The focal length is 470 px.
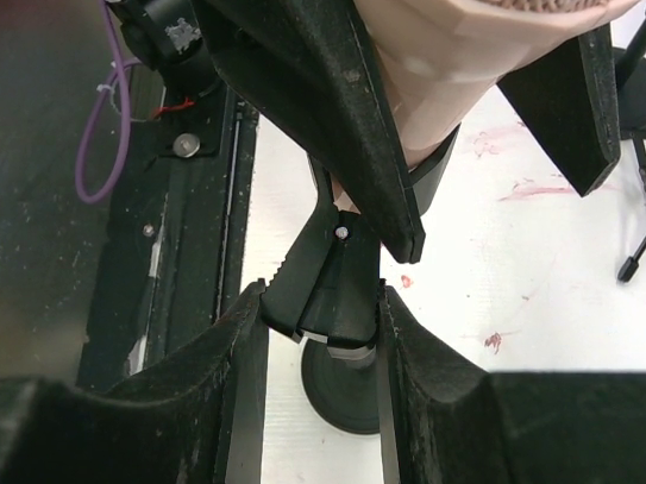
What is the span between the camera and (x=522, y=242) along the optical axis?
430 mm

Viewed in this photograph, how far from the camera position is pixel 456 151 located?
0.47 m

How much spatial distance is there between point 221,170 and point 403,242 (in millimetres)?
435

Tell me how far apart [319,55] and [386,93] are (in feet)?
0.04

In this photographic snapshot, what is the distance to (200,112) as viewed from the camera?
52.4 centimetres

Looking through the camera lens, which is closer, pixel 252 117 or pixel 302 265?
pixel 302 265

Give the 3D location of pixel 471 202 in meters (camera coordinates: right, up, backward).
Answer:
(0.146, 0.039, -0.450)

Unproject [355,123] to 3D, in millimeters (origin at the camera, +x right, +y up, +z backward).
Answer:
(6, 21, -83)

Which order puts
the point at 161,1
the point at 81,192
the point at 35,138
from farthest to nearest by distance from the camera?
the point at 35,138 → the point at 81,192 → the point at 161,1

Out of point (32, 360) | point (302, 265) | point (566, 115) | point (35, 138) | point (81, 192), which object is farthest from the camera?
point (35, 138)

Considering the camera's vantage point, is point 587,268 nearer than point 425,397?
No

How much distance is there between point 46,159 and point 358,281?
530 mm

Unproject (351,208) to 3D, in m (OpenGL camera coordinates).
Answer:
(0.008, 0.010, -0.136)

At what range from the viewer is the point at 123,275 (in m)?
0.47

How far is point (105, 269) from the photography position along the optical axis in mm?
479

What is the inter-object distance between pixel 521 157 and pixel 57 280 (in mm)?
485

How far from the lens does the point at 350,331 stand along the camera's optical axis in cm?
12.3

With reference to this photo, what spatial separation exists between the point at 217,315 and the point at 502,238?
280 mm

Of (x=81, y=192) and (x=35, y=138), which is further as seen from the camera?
(x=35, y=138)

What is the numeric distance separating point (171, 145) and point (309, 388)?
0.30m

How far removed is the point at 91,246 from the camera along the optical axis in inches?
19.31

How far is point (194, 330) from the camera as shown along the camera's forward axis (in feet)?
1.46

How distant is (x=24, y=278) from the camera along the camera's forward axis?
488 millimetres
